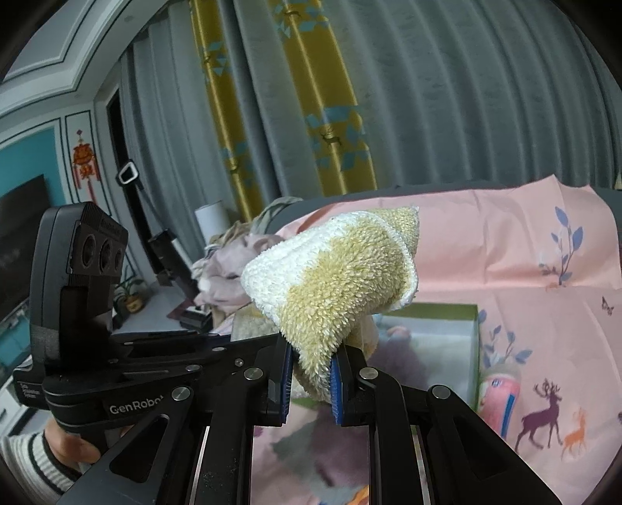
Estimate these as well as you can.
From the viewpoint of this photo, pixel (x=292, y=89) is 0.853 m away.
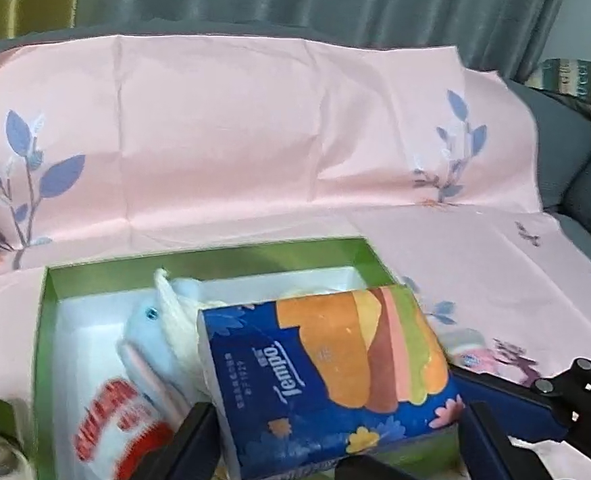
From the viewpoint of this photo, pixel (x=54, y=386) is 0.231 m away.
